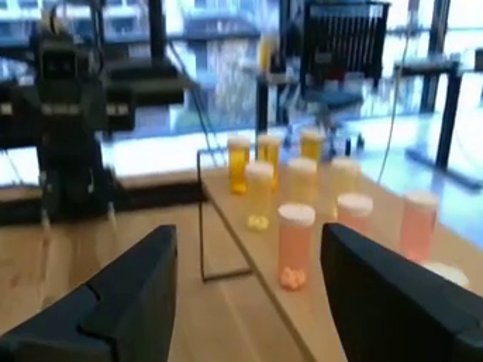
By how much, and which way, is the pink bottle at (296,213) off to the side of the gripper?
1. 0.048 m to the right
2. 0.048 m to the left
1
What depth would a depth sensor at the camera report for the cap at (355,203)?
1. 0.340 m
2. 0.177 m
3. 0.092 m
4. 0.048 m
1
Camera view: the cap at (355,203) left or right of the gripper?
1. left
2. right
2
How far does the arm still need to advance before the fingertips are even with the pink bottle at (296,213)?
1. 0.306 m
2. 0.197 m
2
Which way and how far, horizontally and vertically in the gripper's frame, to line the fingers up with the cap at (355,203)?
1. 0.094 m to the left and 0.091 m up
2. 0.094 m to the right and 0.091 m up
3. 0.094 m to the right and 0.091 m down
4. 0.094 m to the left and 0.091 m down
3
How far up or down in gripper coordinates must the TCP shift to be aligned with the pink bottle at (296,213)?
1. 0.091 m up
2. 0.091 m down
2
